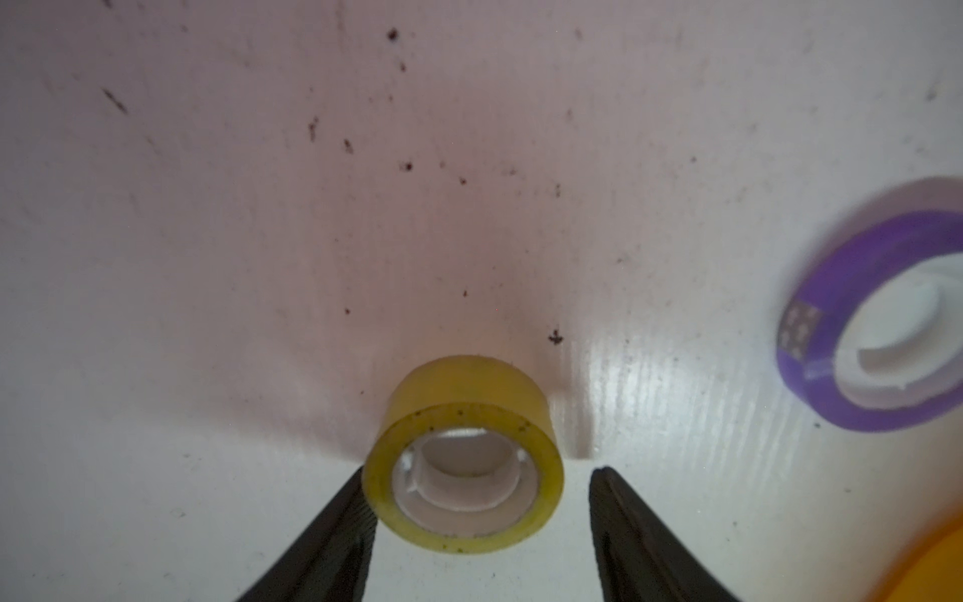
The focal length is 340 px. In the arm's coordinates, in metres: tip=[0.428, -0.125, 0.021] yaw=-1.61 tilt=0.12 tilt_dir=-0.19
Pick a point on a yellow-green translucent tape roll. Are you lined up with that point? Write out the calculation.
Yellow-green translucent tape roll: at (463, 477)
Going straight down, the gripper lands at: (481, 488)
Gap right in the image ≈ -0.006 m
Gap up in the image ≈ -0.002 m
Image right, in the arm's axes = (cos(yaw), sin(yaw)) = (cos(-1.61), sin(-1.61)) = (-0.039, -0.999)
Image up, in the arm's axes = (-sin(yaw), cos(yaw)) = (0.999, -0.039)
Move = gap right × image right + gap up × image up = -0.006 × (-0.039, -0.999) + (-0.002) × (0.999, -0.039) = (-0.002, 0.006) m
Target = tip + move = (0.428, -0.125) + (-0.002, 0.006) = (0.426, -0.119) m
Length of the move = √((-0.002)² + 0.006²) = 0.006 m
Lined up (within 0.02 m)? 0.006 < 0.02, so yes
